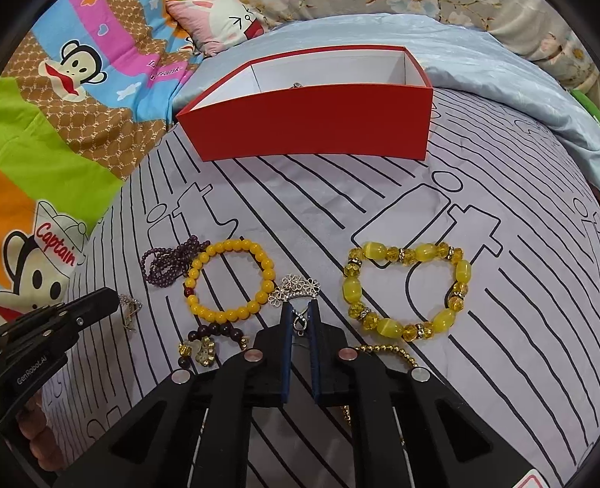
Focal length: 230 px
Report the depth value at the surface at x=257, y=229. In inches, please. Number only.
6.5
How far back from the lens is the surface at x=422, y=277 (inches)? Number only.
4.8
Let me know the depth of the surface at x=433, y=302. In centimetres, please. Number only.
11.2
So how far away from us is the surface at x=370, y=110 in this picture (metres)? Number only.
0.145
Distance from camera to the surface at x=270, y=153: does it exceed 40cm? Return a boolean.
false
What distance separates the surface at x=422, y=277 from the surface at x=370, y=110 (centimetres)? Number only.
11.9
